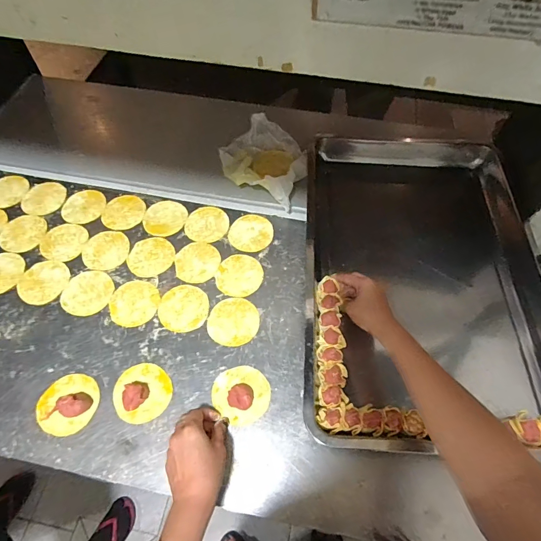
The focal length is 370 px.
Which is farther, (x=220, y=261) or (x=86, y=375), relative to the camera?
(x=220, y=261)

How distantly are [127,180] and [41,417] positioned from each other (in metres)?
0.47

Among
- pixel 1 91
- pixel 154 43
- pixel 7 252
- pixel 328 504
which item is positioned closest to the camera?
pixel 328 504

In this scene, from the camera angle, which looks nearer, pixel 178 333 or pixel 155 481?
pixel 155 481

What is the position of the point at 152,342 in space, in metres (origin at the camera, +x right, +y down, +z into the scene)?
(-0.186, 0.113, 0.578)

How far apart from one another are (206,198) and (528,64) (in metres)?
0.54

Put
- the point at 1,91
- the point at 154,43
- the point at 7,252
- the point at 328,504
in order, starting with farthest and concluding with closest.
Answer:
the point at 1,91
the point at 7,252
the point at 154,43
the point at 328,504

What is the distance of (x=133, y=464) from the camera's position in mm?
489

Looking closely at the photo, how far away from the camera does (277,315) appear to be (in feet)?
1.98

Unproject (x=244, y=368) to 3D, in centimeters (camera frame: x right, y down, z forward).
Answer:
(-3.9, 14.9, 55.8)

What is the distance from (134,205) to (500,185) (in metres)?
0.73

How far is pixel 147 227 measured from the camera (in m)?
0.69

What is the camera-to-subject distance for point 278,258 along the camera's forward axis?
66.2 centimetres

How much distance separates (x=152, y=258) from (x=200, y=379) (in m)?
0.24

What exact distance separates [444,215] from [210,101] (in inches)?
23.13

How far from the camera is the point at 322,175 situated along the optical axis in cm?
73.6

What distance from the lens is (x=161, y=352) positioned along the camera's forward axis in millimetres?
570

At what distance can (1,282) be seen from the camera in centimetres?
62.6

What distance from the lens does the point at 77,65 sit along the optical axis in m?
1.11

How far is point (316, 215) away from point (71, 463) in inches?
21.06

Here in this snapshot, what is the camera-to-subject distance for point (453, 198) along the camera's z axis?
29.94 inches

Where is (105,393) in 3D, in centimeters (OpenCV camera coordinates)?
(-24.0, 17.9, 53.4)
